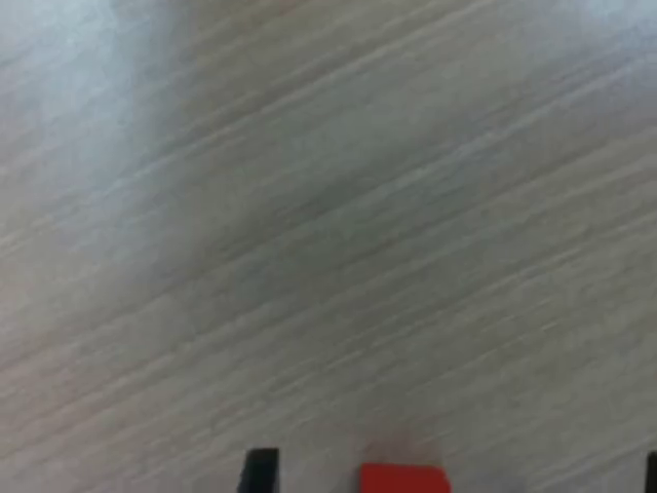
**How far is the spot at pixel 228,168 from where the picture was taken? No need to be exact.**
That's 7 in.

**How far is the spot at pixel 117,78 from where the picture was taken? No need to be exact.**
That's 7 in.

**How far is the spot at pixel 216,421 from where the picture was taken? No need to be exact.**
That's 8 in.

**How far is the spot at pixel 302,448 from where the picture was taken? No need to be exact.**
That's 8 in.

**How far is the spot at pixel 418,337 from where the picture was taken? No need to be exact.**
That's 8 in.

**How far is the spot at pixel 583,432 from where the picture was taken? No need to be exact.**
That's 8 in.

